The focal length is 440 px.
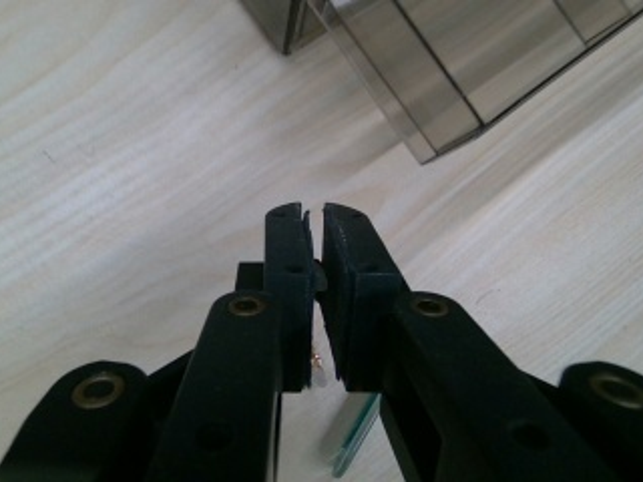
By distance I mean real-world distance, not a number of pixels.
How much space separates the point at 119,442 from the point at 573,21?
0.786ft

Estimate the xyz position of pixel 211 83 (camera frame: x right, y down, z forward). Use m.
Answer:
(-0.045, -0.064, 0.174)

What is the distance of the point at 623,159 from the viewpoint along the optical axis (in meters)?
0.202

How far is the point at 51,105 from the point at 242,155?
0.077m

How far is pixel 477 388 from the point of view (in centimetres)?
6.0

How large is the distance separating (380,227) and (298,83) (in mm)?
69

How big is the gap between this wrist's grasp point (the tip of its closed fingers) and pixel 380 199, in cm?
7.5

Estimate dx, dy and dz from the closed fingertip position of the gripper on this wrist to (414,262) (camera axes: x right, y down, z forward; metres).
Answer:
(0.037, 0.002, 0.067)

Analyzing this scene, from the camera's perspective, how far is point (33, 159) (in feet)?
0.515

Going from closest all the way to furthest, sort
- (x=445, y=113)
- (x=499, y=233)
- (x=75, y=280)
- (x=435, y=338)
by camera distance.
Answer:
(x=435, y=338)
(x=445, y=113)
(x=75, y=280)
(x=499, y=233)

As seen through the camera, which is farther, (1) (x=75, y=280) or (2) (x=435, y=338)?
(1) (x=75, y=280)

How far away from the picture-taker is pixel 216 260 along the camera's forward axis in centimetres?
16.5

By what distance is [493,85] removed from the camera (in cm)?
19.6

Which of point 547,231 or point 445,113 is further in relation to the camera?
point 547,231

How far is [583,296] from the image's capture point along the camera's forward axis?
0.191 metres

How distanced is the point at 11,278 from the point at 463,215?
17.8cm

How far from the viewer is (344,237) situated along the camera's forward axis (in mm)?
93

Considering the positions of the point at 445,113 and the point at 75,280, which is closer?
the point at 445,113

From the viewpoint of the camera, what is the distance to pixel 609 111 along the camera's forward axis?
0.670 feet

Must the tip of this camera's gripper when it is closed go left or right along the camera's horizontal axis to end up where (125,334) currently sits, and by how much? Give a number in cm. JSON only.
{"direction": "left", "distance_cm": 7.3}

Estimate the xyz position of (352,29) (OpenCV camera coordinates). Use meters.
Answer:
(0.009, -0.066, 0.137)

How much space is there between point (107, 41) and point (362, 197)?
0.399ft

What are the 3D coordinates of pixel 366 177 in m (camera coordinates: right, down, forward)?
(0.018, -0.026, 0.180)

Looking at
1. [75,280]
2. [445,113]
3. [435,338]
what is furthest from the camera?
[75,280]

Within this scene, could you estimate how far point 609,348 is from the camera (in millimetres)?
190

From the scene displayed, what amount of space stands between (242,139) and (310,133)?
0.092ft

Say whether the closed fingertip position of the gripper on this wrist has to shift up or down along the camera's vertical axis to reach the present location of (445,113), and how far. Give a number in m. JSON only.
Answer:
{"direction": "up", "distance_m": 0.043}
